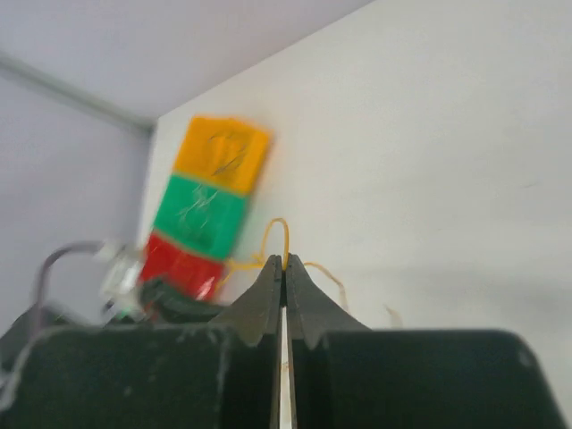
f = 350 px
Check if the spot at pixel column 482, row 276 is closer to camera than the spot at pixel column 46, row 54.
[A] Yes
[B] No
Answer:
A
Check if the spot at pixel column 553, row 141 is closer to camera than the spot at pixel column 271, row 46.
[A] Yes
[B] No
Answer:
A
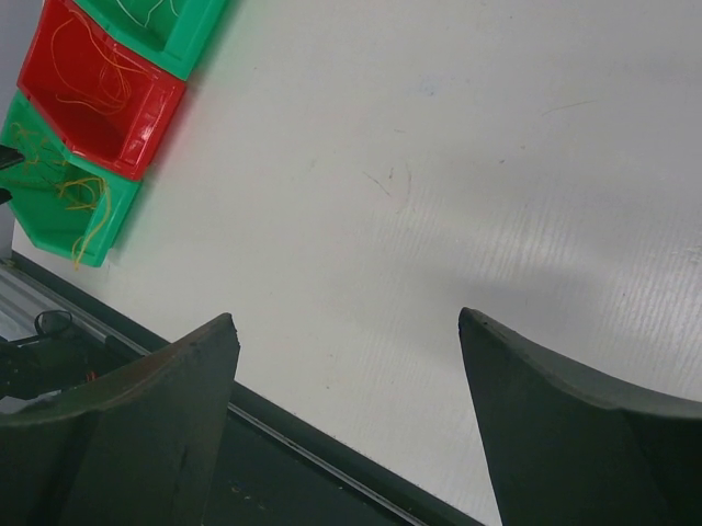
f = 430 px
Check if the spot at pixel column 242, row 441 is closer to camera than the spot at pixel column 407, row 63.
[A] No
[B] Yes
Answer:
A
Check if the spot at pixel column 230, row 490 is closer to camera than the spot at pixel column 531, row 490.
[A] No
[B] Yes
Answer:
A
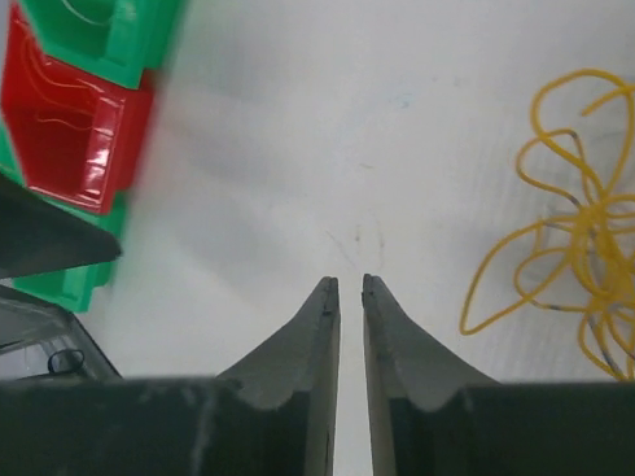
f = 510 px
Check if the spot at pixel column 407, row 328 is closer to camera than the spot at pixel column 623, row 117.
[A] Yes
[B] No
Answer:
A
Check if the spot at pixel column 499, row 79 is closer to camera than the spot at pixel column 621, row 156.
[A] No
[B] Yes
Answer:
A
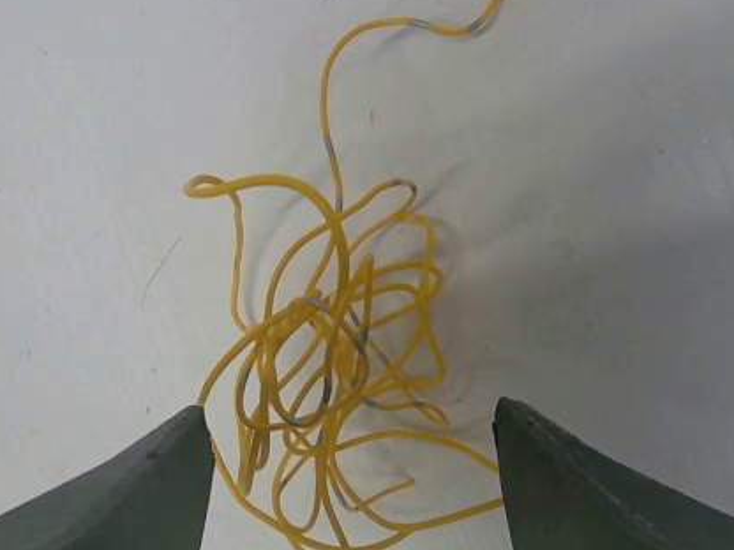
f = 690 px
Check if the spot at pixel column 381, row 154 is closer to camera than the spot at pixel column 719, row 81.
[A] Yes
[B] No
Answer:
B
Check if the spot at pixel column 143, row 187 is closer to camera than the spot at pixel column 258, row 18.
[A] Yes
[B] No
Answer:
B
